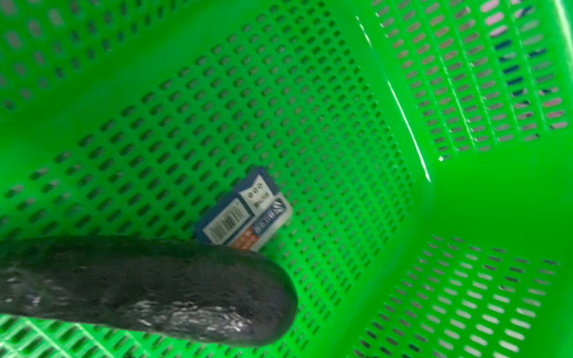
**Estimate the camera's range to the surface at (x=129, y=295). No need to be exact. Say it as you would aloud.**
Eleven centimetres.

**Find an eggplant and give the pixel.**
(x=121, y=287)

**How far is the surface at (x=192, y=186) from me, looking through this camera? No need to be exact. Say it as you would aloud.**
Sixteen centimetres.

